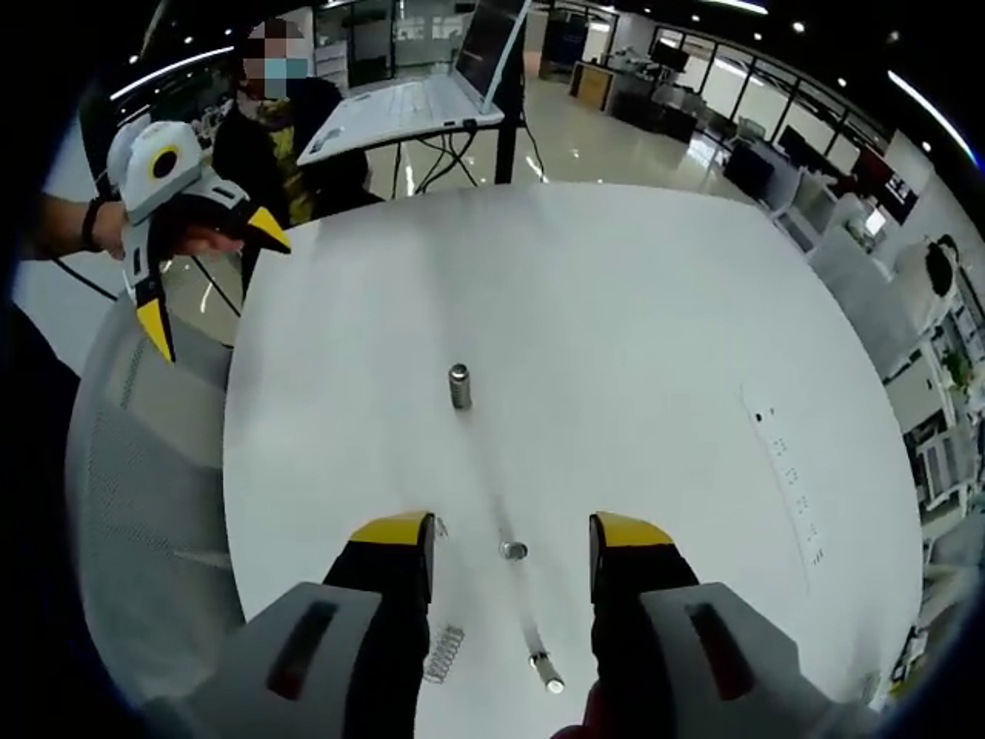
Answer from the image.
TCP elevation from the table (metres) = 0.124
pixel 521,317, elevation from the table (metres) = 0.000
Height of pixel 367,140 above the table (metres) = 0.135
